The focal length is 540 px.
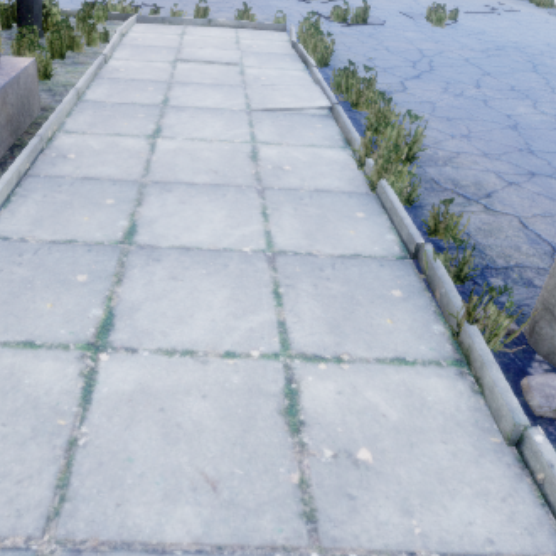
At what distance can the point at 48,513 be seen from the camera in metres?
2.16

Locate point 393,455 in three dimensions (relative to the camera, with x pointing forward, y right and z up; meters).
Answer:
(2.62, 0.49, -0.76)

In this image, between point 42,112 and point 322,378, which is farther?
point 42,112

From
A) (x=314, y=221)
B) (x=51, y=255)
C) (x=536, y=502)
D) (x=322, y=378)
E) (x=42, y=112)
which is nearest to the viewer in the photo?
(x=536, y=502)

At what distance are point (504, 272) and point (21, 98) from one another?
4440 mm

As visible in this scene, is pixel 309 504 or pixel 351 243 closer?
pixel 309 504

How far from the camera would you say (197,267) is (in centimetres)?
356

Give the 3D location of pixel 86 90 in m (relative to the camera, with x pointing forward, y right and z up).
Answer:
(6.20, -2.37, 2.33)

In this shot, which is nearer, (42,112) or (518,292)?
(518,292)

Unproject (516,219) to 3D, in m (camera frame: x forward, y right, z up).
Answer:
(4.64, 1.92, 0.51)

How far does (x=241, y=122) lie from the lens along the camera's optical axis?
5833 mm

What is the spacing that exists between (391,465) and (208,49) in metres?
7.54

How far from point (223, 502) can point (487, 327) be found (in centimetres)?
175

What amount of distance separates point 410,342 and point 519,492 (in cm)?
90

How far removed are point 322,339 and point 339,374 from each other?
262 millimetres

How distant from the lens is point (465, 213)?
4635mm

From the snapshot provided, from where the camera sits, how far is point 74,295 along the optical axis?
3165 mm

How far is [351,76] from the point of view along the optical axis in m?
6.63

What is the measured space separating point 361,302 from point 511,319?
32.2 inches

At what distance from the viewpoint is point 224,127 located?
5.66 metres

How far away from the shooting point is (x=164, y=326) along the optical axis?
3067 millimetres

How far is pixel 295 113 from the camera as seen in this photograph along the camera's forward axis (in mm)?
6246

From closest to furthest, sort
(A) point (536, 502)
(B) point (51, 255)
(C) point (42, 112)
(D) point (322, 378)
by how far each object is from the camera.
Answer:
(A) point (536, 502)
(D) point (322, 378)
(B) point (51, 255)
(C) point (42, 112)
